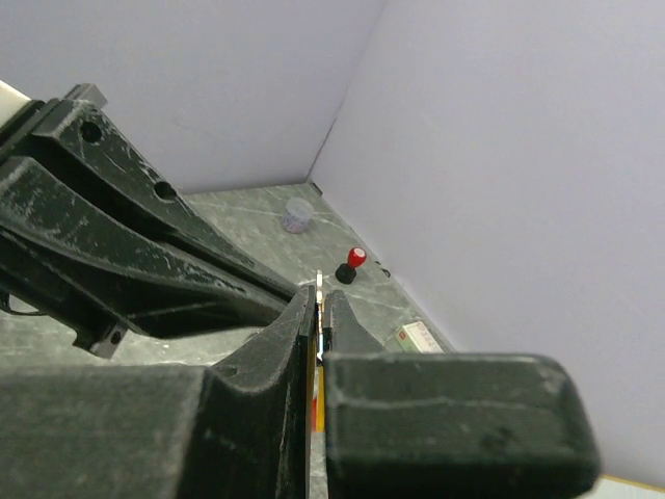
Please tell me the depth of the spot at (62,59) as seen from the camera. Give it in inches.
21.4
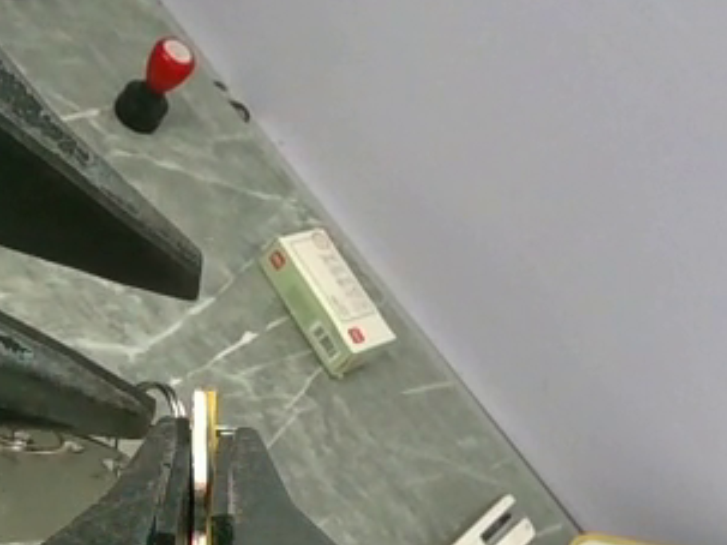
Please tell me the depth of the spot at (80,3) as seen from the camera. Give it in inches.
31.6
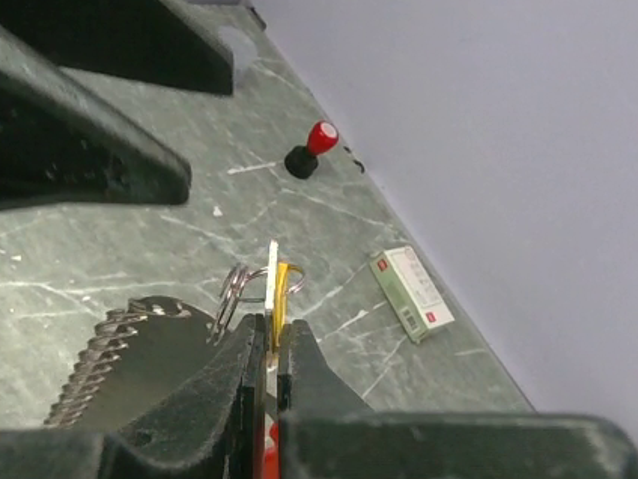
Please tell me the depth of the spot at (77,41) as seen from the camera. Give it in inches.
6.0
